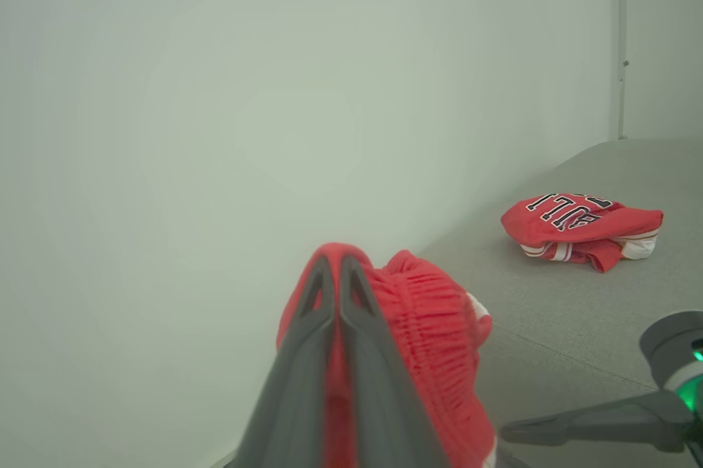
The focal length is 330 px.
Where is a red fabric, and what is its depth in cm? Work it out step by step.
Location: (553, 219)
Edges: (572, 262), (586, 196)
Size in pixels = sqrt((586 - 572)^2 + (262 - 196)^2) = 67 px
Actual size: about 10.8 cm
Depth = focal length * actual size / size in pixels = 330 * 10.8 / 67 = 53.2 cm
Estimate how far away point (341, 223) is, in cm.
74.7
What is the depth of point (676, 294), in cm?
39.7
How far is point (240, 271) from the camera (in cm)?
63.1
